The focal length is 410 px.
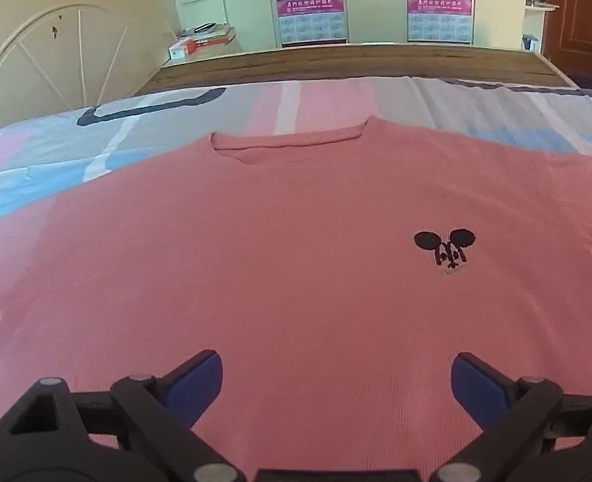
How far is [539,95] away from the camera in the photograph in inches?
18.49

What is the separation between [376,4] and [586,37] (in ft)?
5.939

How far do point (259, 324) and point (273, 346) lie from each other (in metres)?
0.020

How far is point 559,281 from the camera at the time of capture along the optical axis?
0.248 m

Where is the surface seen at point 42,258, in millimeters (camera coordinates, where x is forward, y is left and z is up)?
(344, 247, -14)

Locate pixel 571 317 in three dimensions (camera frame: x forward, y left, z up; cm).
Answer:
(22.4, -18.0, -4.9)

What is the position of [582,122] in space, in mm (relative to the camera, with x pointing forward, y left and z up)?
(407, -350, 154)

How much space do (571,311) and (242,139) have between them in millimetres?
361

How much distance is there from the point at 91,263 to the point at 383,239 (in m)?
0.246

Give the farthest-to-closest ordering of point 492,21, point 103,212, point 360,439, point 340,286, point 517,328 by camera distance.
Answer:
point 492,21 → point 103,212 → point 340,286 → point 517,328 → point 360,439

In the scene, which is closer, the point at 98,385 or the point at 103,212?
the point at 98,385

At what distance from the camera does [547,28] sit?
94.15 inches

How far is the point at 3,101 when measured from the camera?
0.985 m

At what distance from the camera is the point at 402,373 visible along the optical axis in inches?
8.60

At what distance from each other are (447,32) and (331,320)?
250.4cm

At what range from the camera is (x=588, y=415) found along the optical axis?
0.072 metres

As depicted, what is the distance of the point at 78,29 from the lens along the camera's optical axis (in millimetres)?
1304

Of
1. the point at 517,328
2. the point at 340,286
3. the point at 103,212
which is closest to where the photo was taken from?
the point at 517,328

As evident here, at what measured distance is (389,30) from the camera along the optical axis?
2228 mm

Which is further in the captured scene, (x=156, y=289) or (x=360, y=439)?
(x=156, y=289)

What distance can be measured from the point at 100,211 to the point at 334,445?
0.320m

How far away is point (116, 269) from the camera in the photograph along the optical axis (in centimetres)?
31.7

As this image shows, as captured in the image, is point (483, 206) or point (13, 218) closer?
point (483, 206)
